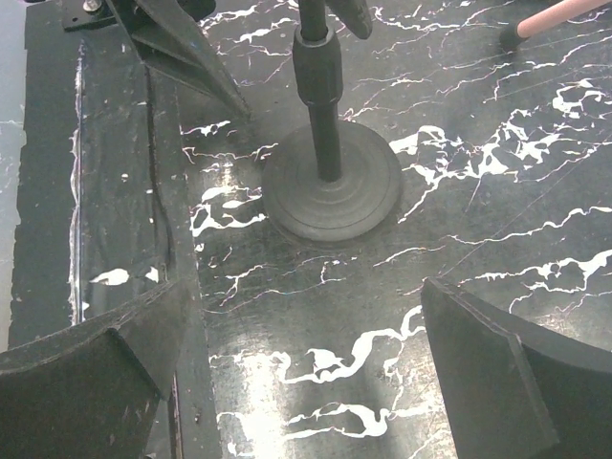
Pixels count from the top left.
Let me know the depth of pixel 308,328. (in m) 0.291
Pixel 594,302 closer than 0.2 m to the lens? No
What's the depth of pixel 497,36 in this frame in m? 0.368
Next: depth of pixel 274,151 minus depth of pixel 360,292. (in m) 0.050
